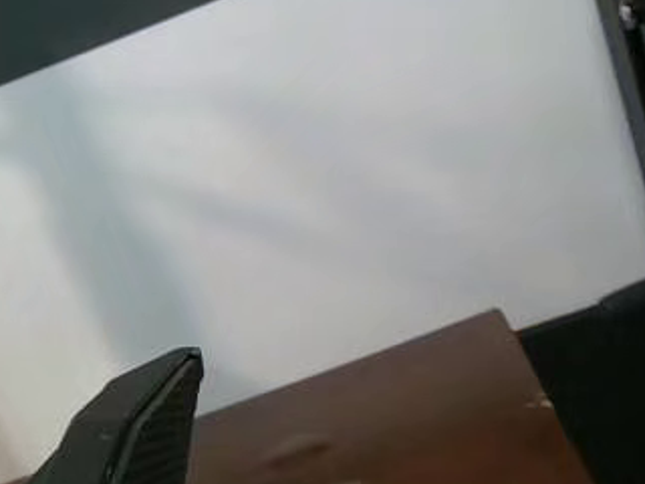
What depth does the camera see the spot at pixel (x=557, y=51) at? Roughly 0.885 meters from the viewpoint.
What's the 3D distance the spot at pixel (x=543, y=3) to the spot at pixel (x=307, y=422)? I'd say 0.536 meters.
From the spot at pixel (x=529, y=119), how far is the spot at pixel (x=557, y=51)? approx 0.079 meters
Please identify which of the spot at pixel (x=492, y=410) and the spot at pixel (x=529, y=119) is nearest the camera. The nearer one is the spot at pixel (x=492, y=410).
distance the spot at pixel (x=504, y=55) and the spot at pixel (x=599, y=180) Around 0.180 meters.
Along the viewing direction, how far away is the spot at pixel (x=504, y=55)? Roughly 0.886 meters.
